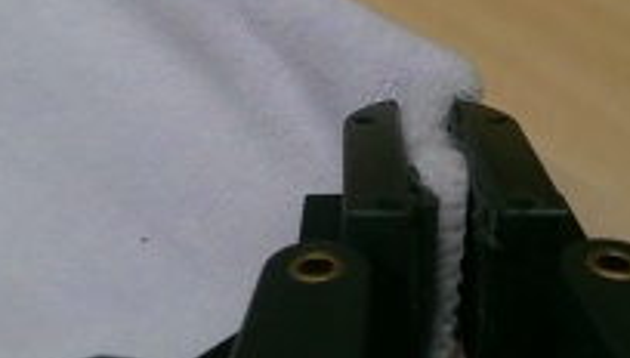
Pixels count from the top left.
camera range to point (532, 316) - 78 millimetres
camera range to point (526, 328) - 78 millimetres
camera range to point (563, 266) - 70 millimetres
